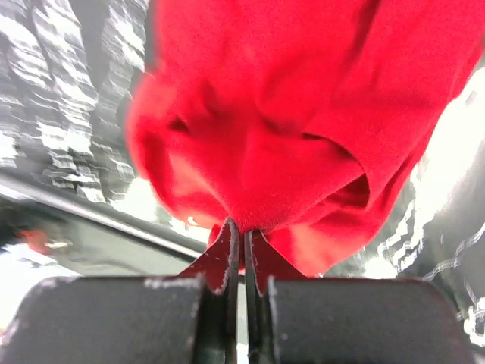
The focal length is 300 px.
left or right from the jaws to the red cloth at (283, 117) = right
end effector advance needed to reach the red cloth = 3.7 inches
